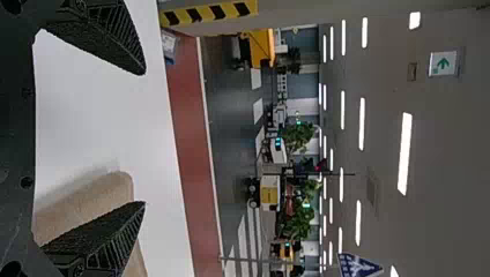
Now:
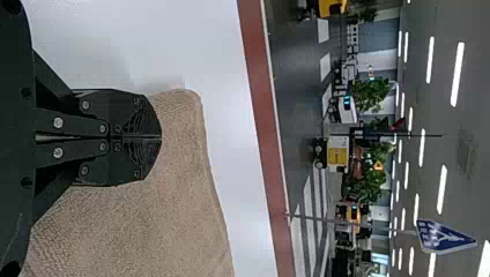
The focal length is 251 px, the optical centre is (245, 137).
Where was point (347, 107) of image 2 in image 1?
[278, 148]
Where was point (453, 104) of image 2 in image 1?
[361, 148]
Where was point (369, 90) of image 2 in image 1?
[296, 133]
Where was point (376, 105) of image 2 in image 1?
[303, 146]
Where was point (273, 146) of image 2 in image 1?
[207, 187]
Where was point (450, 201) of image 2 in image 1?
[365, 233]
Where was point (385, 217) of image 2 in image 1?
[315, 252]
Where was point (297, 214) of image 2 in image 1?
[231, 256]
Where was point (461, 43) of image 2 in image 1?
[362, 98]
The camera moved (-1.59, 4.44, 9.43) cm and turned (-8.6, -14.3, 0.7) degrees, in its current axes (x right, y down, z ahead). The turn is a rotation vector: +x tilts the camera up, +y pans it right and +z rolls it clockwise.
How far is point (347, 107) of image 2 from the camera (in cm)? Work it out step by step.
Match in image 1: (278, 148)
Lens distortion: small
Corrected for the turn = (278, 148) rotated by (8.6, 14.3, -0.7) degrees = (346, 109)
Shift in y = 109 − 107 = 2 px, too small to triangulate
Depth by eye ≈ 689.3 cm
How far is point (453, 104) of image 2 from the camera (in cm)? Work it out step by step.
Match in image 1: (361, 148)
Lens distortion: small
Corrected for the turn = (361, 148) rotated by (8.6, 14.3, -0.7) degrees = (450, 107)
Shift in x = 450 − 453 = -3 px, too small to triangulate
Depth by eye ≈ 502.1 cm
